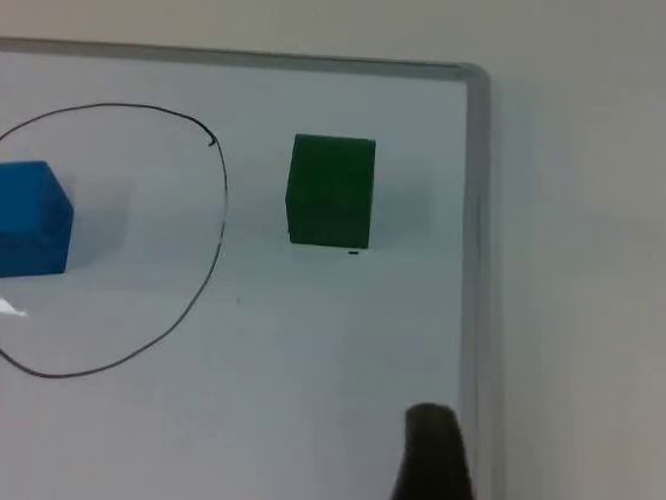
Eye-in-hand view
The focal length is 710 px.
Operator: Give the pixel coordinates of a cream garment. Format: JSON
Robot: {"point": null}
Operator: Give a pixel on the dark green foam cube, and its distance along the optical axis in centimetres. Format: JSON
Robot: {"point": [333, 191], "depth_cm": 41}
